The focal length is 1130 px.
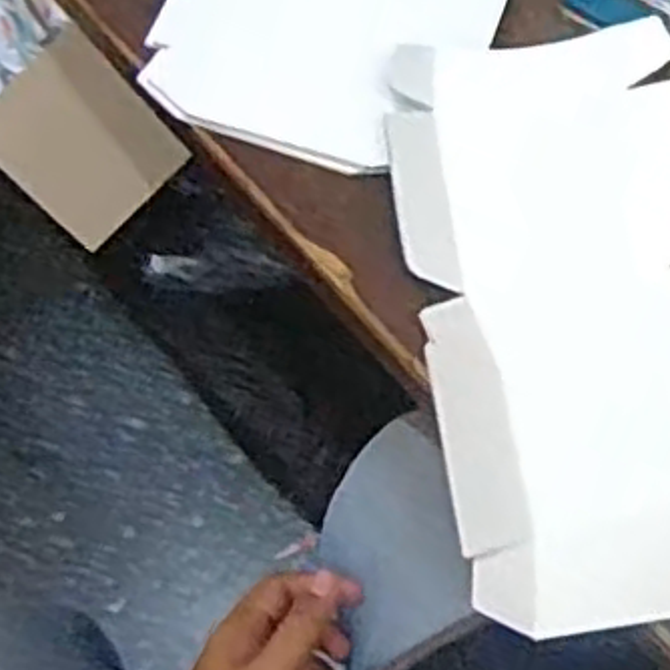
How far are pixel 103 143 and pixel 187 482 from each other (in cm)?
49.4

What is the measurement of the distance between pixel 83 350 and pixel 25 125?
1.472 feet

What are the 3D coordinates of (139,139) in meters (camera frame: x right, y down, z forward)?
(-0.174, -0.174, 1.022)

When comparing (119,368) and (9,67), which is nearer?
(9,67)

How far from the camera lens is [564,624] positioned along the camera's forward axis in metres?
0.524

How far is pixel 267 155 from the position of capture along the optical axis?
2.120ft

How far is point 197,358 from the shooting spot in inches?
54.30

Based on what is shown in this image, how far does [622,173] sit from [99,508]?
36.83 inches

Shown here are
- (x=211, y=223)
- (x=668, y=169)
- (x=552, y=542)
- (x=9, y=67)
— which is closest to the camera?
(x=552, y=542)

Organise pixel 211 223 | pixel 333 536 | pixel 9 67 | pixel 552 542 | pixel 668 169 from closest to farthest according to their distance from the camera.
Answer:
pixel 552 542, pixel 668 169, pixel 333 536, pixel 9 67, pixel 211 223

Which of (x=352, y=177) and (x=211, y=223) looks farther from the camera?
(x=211, y=223)

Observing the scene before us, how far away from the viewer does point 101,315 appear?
4.690 feet

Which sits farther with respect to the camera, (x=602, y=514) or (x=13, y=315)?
(x=13, y=315)

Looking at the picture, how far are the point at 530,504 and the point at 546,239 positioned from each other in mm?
149

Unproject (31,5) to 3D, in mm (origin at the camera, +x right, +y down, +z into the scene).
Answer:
(-271, -296, 1035)

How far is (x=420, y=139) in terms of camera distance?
61.7 cm

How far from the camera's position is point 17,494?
4.564 feet

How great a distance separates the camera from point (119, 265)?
4.734 ft

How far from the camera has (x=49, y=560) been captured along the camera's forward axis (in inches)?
53.85

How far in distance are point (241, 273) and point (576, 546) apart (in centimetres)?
85.8

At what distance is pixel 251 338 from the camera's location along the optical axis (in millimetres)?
1366

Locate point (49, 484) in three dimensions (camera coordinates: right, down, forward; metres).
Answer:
(-0.344, 0.181, 1.392)

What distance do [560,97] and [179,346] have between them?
0.829 meters
